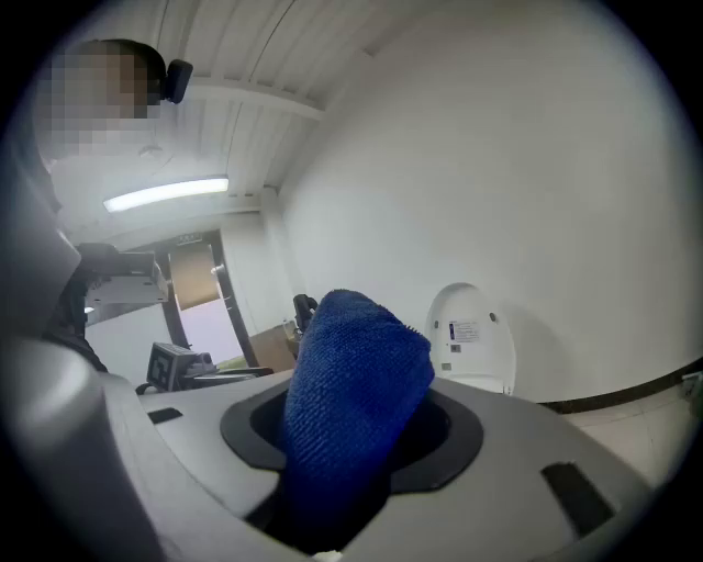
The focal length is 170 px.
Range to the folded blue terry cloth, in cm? Around 6.0 cm.
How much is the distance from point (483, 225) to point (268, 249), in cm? Looks like 233.3 cm.
